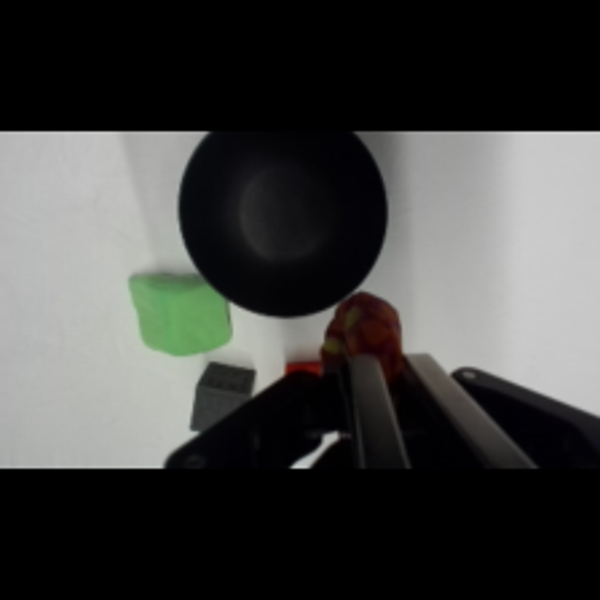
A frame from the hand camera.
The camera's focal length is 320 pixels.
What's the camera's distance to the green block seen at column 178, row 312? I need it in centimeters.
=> 31.6 cm
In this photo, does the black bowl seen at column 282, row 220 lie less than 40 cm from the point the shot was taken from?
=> yes
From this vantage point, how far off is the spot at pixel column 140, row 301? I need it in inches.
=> 13.3 in
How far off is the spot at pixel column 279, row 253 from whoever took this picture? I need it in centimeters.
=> 34.0 cm
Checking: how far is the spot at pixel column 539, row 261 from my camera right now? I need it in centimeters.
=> 34.2 cm
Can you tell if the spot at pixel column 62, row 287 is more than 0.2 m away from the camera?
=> yes
